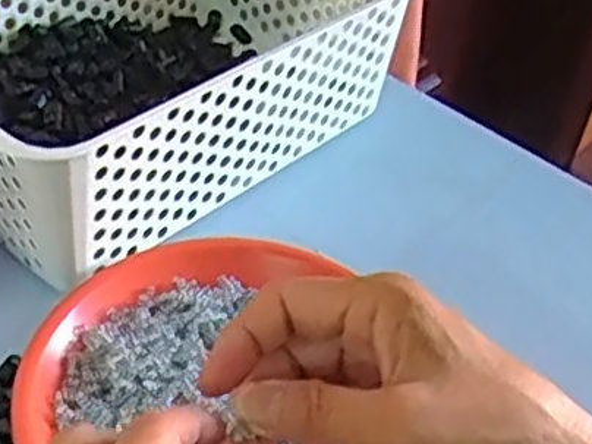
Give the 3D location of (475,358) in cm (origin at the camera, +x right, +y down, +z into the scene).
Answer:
(6.1, 4.6, 31.7)

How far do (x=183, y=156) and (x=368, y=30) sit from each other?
0.485 feet

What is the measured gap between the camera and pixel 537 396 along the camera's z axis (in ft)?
1.022

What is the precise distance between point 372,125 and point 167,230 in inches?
8.38

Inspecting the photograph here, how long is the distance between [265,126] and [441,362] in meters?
0.250

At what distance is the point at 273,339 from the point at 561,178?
0.332 meters

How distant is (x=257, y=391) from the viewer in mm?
326

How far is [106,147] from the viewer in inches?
16.97

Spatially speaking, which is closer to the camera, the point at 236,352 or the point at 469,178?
the point at 236,352

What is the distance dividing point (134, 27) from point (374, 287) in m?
0.390

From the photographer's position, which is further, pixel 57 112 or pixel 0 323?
pixel 57 112

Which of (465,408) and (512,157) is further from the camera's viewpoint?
(512,157)

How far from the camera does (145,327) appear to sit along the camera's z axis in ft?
1.511

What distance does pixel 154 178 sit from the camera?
18.83 inches

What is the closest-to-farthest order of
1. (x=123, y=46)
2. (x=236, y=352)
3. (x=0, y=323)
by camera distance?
(x=236, y=352), (x=0, y=323), (x=123, y=46)

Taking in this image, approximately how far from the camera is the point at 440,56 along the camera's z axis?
1.492 m

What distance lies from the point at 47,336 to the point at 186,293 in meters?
0.073

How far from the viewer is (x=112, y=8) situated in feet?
2.074

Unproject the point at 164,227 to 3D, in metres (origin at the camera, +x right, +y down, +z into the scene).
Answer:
(-0.075, 0.003, 0.521)

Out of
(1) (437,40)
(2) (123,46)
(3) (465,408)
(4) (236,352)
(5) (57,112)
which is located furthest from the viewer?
(1) (437,40)

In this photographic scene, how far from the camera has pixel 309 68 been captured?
52.9cm

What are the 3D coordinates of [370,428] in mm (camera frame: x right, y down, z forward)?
(24, 67, 304)

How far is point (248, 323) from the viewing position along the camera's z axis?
1.103 feet
